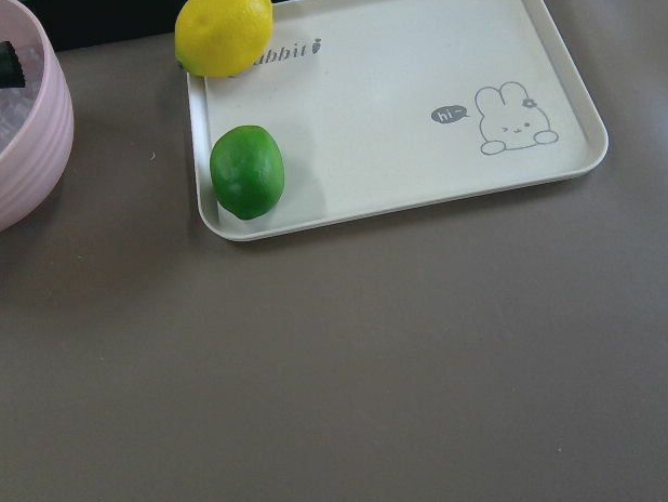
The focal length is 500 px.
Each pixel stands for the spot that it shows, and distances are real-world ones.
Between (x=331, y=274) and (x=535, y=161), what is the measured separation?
0.176 meters

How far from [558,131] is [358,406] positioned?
0.257 metres

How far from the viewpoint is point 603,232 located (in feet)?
1.169

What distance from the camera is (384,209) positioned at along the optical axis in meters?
0.366

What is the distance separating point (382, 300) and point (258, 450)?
12.6cm

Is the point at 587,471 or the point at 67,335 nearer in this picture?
the point at 587,471

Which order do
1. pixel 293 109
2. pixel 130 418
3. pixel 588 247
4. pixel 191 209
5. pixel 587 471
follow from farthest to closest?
pixel 293 109 > pixel 191 209 > pixel 588 247 > pixel 130 418 > pixel 587 471

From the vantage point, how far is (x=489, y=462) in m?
0.304

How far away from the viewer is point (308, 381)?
0.330 metres

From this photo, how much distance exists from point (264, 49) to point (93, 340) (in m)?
0.266

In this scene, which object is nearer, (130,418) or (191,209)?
(130,418)

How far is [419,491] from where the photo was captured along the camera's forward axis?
0.985 ft

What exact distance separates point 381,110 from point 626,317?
0.233m

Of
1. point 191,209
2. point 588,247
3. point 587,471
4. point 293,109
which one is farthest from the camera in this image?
point 293,109

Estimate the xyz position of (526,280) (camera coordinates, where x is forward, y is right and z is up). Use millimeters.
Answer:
(346, 133, -20)

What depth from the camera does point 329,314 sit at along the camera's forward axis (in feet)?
1.136

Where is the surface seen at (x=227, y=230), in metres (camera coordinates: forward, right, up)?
(0.373, -0.079, 0.015)

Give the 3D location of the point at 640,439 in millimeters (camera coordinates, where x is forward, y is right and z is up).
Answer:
(303, 186, -114)

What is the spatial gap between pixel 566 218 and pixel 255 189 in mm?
222

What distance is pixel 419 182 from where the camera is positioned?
38.0cm

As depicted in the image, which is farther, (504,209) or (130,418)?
(504,209)

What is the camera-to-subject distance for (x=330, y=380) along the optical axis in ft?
1.080

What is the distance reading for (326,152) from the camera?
39.6cm
